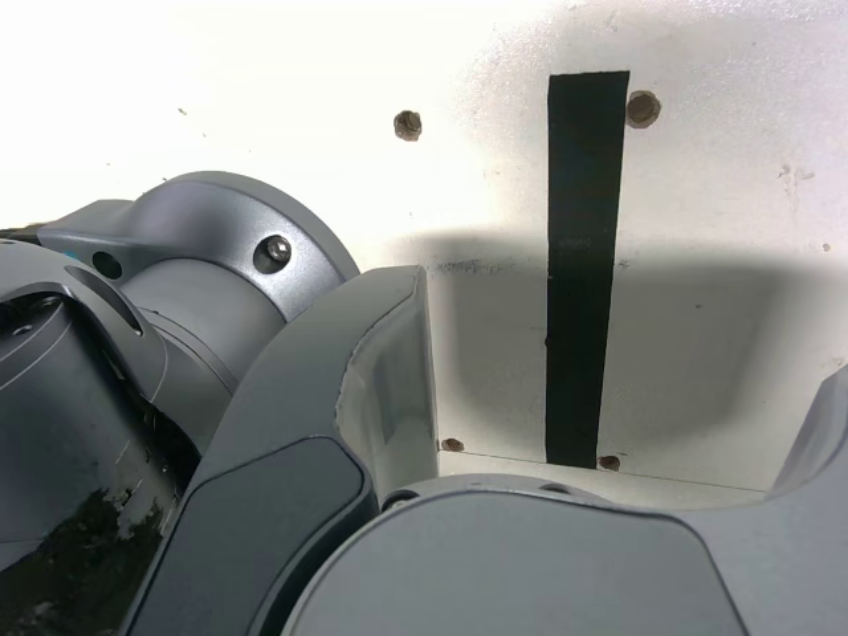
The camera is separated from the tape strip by 164 mm.
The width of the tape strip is 20 mm.
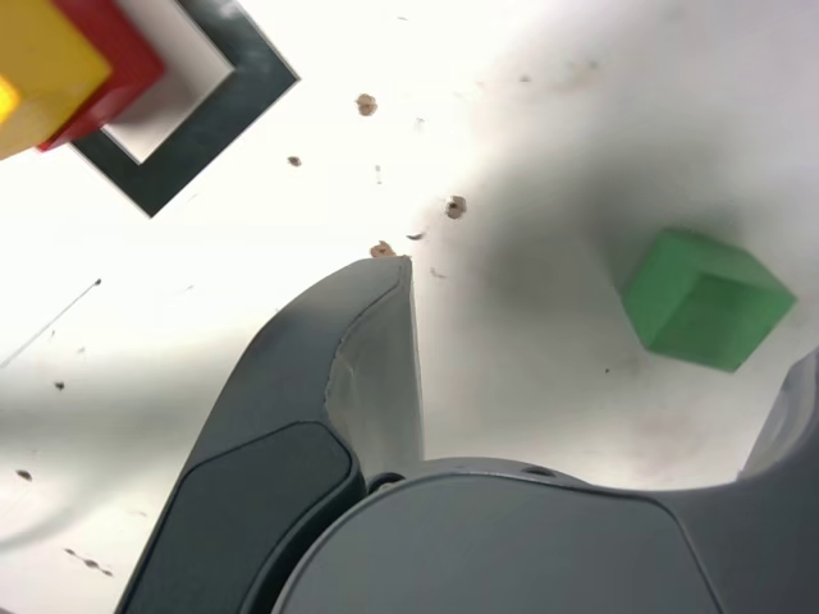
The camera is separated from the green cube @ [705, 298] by 187 mm.
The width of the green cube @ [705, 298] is 57 mm.
